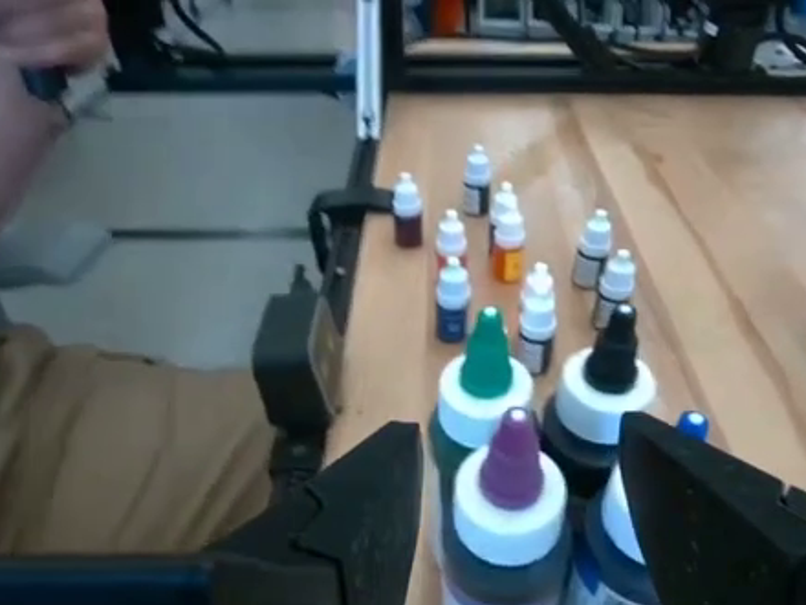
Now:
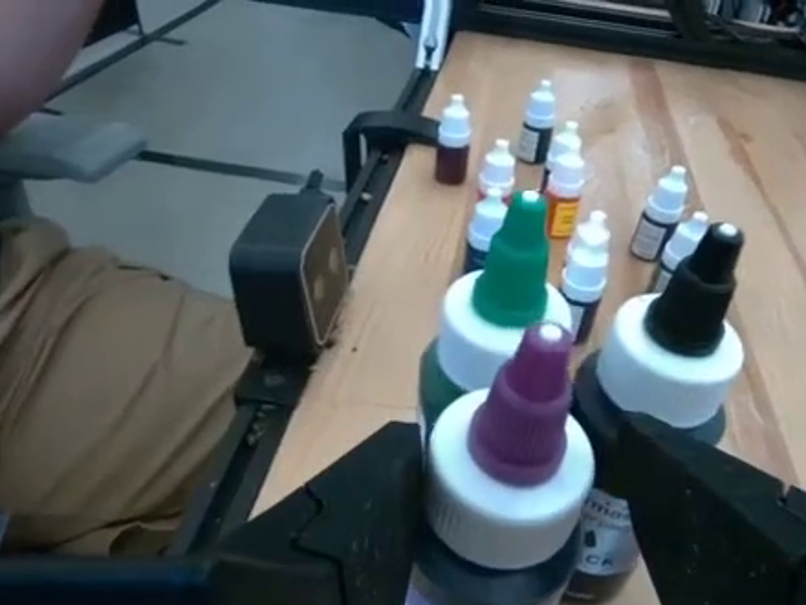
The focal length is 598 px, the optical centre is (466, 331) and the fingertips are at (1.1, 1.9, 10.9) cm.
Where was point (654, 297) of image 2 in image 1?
[588, 354]
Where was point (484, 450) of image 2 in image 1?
[488, 490]
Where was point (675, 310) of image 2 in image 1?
[602, 365]
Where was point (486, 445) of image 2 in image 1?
[489, 488]
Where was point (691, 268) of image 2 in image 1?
[607, 337]
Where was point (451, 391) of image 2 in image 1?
[456, 449]
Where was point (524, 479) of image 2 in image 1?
[517, 505]
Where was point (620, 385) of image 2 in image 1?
[574, 421]
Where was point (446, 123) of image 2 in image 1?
[398, 198]
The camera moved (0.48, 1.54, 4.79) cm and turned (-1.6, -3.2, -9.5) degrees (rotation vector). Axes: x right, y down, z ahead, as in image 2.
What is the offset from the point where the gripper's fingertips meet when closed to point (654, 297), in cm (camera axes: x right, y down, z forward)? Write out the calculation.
In image 1: (588, 354)
Lens distortion: small
Without the rotation = (588, 354) rotated by (1.6, 3.2, 9.5) degrees = (619, 360)
Parallax in y = 360 - 297 = 63 px
Pixels from centre = 360 - 331 = 29 px
Depth = (focal length * move down - pixels from centre * move ahead) / parallax = (598 * 1.54 - 29 * 4.79) / 63 = (920.92 - 138.91) / 63 = 782.01 / 63 = 12.4 cm
Right of the camera = (x - centre x) * depth / focal length = (654 - 466) * 12.4 / 598 = 3.9 cm
Down from the camera = (y - centre y) * depth / focal length = (297 - 331) * 12.4 / 598 = -0.7 cm
Offset = (right, down, depth) - fingertips = (3.9, -0.7, 12.4) - (1.1, 1.9, 10.9) = (2.8, -2.6, 1.5) cm
Between the fingers? no
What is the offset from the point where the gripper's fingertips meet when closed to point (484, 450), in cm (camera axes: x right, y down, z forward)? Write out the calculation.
In image 1: (488, 490)
Lens distortion: small
Without the rotation = (488, 490) rotated by (1.6, 3.2, 9.5) degrees = (496, 477)
Parallax in y = 477 - 450 = 27 px
Pixels from centre = 477 - 331 = 146 px
Depth = (focal length * move down - pixels from centre * move ahead) / parallax = (598 * 1.54 - 146 * 4.79) / 27 = (920.92 - 699.34) / 27 = 221.58 / 27 = 8.2 cm
Right of the camera = (x - centre x) * depth / focal length = (484 - 466) * 8.2 / 598 = 0.2 cm
Down from the camera = (y - centre y) * depth / focal length = (450 - 331) * 8.2 / 598 = 1.6 cm
Offset = (right, down, depth) - fingertips = (0.2, 1.6, 8.2) - (1.1, 1.9, 10.9) = (-0.9, -0.3, -2.7) cm
Between the fingers? maybe
